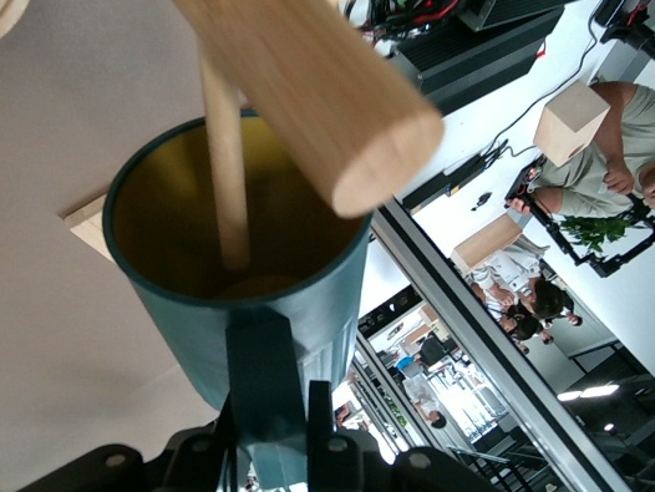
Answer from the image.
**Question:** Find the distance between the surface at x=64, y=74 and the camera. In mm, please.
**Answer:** 349 millimeters

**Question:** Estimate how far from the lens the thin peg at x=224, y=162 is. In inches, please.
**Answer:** 5 inches

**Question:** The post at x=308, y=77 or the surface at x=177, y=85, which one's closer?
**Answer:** the post at x=308, y=77

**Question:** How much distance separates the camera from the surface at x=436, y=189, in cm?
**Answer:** 103 centimeters

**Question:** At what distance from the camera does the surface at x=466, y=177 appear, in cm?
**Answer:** 109 centimeters

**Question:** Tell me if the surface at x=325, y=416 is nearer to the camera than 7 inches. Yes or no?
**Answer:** yes

